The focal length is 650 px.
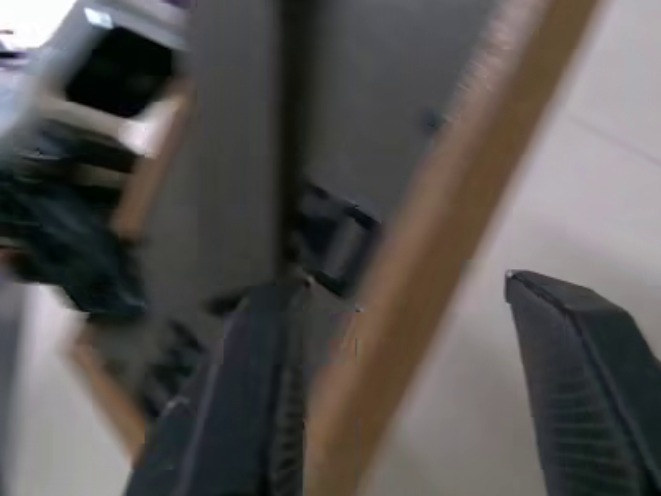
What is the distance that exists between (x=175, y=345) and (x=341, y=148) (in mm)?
84

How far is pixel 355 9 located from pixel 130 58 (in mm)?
122

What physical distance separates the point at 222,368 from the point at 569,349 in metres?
0.040

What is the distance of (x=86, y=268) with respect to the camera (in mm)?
220

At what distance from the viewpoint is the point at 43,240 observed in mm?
227

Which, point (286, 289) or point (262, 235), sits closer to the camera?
point (286, 289)

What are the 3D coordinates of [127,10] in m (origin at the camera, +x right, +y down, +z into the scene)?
(-0.073, -0.086, 0.233)

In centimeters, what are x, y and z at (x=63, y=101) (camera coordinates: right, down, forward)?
(-10.1, -5.6, 24.5)

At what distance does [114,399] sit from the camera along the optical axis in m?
0.216

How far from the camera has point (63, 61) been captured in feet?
0.785

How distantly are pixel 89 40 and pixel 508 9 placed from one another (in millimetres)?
167

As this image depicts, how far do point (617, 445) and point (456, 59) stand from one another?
9.2 cm

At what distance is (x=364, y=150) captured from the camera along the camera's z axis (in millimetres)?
148

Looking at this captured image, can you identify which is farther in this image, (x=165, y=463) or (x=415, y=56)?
(x=415, y=56)

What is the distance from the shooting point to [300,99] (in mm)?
166

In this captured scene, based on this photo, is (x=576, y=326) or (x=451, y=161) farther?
(x=451, y=161)

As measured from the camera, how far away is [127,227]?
0.743 ft

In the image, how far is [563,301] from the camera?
0.081 meters

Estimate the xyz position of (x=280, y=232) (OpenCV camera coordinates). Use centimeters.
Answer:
(-1.2, -0.4, 15.9)

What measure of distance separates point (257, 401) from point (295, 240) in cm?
9.4

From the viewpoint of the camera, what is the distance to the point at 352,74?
0.509ft

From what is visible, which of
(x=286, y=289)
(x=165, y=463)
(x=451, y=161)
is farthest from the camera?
(x=451, y=161)

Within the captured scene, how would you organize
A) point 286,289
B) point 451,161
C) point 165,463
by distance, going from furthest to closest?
1. point 451,161
2. point 286,289
3. point 165,463
